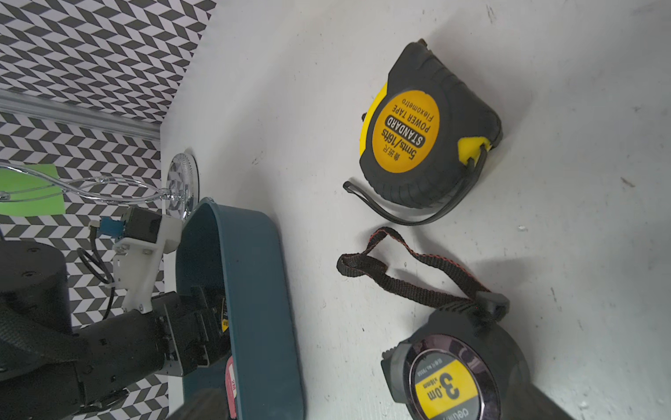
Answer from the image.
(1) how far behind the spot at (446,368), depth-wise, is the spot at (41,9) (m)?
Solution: 0.343
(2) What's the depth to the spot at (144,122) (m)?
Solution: 0.740
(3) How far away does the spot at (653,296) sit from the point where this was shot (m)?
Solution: 0.106
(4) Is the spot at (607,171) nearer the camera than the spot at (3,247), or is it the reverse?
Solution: spot at (607,171)
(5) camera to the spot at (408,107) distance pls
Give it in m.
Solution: 0.155
